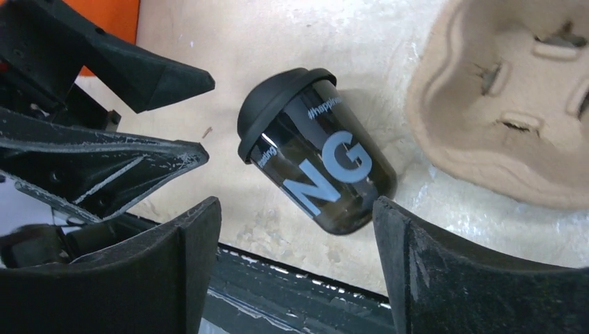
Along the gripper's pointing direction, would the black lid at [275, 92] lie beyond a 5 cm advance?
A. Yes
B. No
A
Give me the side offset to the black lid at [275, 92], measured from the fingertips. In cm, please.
left: 1.4 cm
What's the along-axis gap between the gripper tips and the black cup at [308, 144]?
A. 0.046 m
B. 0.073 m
A
